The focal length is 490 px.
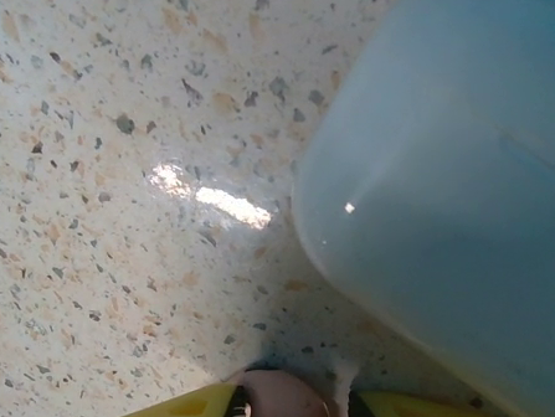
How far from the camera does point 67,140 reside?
0.304ft

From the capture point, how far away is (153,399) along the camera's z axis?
0.111m

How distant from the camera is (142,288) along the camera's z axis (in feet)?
0.325

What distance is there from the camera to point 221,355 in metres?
0.097

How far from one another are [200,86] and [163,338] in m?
0.054

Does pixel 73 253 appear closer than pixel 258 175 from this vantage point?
No

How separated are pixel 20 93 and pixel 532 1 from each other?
0.284ft

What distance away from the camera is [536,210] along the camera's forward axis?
4.8cm

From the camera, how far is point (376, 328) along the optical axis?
0.081 m

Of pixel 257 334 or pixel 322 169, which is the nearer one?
pixel 322 169

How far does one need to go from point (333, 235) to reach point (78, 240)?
0.205 ft

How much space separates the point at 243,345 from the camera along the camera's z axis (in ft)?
0.308

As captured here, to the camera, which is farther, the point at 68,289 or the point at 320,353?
the point at 68,289

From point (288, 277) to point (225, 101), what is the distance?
0.031 m

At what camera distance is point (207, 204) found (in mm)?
85

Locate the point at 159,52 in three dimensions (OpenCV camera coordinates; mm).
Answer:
(-19, -25, 79)

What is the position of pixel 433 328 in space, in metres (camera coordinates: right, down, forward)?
(0.019, 0.015, 0.059)

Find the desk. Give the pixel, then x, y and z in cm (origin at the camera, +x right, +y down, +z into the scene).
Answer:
(56, 111), at (-4.1, -1.8, 9.1)
